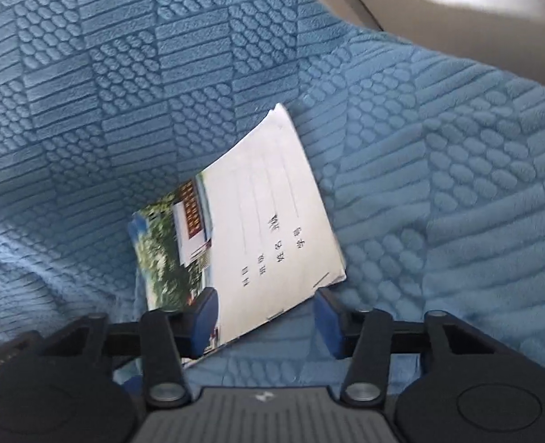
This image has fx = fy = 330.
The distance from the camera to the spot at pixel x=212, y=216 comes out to 29.1cm.
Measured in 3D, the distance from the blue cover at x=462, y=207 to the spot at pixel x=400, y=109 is 8.8cm.
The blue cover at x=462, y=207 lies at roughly 15.0cm from the camera.
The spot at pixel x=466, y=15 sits 22.6cm from the camera.
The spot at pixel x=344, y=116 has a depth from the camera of 23.8cm.
